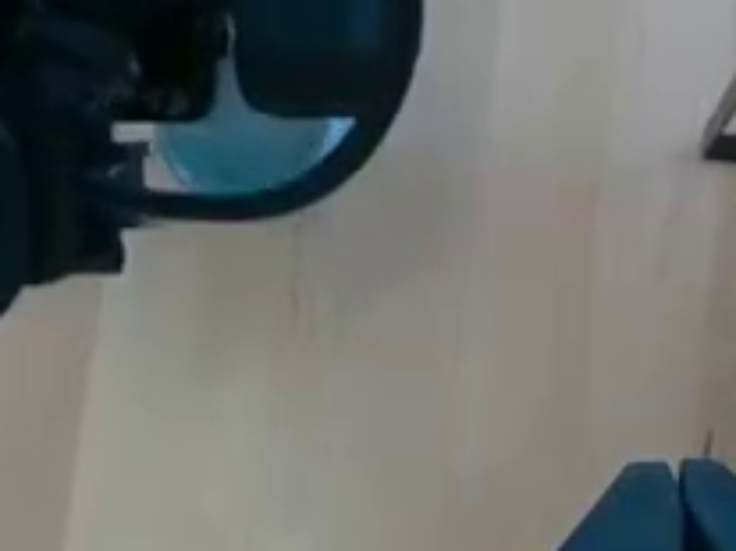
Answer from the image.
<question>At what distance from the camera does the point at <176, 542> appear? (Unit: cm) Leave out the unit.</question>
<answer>45.1</answer>
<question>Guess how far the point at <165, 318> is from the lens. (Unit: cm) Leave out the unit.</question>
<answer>46.4</answer>
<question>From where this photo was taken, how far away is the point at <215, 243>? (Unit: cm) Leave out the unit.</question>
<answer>46.5</answer>
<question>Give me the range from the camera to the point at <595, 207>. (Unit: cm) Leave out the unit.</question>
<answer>44.5</answer>
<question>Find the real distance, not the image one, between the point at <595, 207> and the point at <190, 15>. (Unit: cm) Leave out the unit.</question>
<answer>18.2</answer>
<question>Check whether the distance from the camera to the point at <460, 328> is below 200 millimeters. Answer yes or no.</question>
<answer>No</answer>
